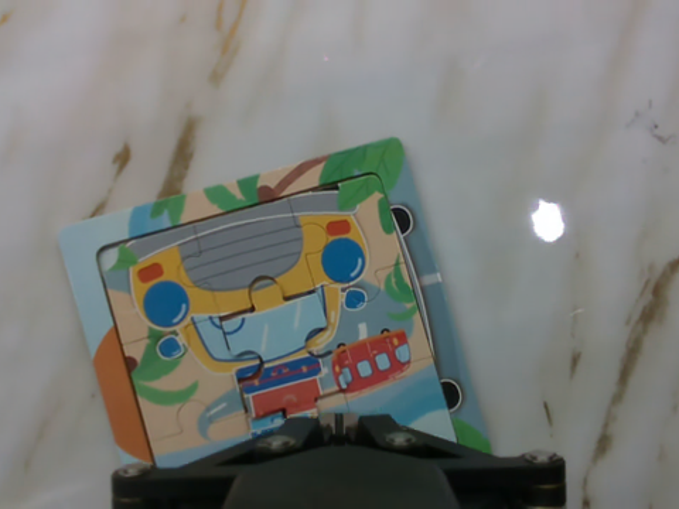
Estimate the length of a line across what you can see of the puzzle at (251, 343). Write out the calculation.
Actual span ~ 14.5 cm
Edge pixels: (101, 384), (442, 292)
Span in the image = sqrt((442 - 101)**2 + (384 - 292)**2) = 353 px
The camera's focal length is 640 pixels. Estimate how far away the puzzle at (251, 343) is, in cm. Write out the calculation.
Depth = focal length * actual span / span in the image = 640 * 14.5 / 353 = 26.3 cm
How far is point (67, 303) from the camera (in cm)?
26.2
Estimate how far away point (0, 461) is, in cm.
25.9
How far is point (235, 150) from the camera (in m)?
0.268
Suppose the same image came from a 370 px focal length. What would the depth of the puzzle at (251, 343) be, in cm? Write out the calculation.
Depth = focal length * actual span / span in the image = 370 * 14.5 / 353 = 15.2 cm
